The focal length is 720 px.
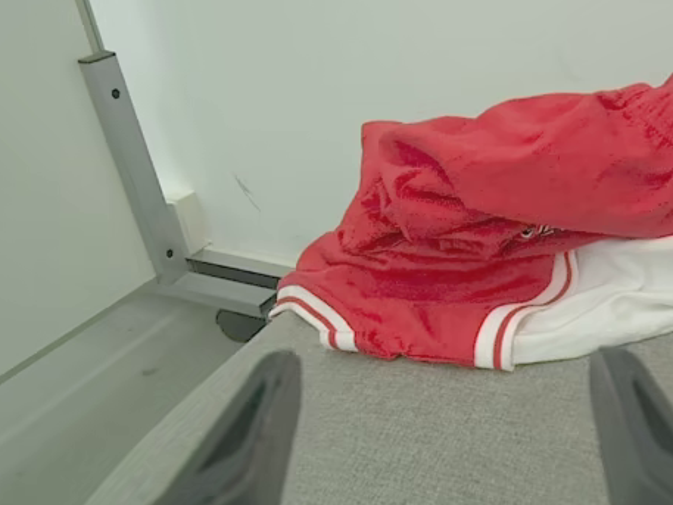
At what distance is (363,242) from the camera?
38.1 cm

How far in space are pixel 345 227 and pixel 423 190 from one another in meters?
0.08

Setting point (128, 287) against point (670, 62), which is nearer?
point (670, 62)

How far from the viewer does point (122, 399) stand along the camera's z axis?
1.00m

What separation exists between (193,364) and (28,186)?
1.022 ft

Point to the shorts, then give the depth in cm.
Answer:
(555, 217), 29.8 cm

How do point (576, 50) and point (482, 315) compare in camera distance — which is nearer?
point (482, 315)

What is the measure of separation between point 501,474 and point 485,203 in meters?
0.11

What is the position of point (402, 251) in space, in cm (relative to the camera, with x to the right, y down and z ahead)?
(3.4, 0.0, 36.4)

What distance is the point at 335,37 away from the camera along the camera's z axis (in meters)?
0.84

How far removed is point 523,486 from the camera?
25.4 cm

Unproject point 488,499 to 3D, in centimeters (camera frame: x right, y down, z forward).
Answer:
(5.6, 9.1, 25.3)

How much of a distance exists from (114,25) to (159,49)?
2.40 inches

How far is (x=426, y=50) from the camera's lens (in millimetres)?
784

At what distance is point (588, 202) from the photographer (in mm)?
293

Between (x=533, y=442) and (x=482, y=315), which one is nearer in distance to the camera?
(x=533, y=442)

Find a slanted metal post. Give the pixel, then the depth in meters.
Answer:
(130, 156), 0.973 meters

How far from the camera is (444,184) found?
32.2cm

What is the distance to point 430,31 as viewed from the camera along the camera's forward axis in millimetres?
772
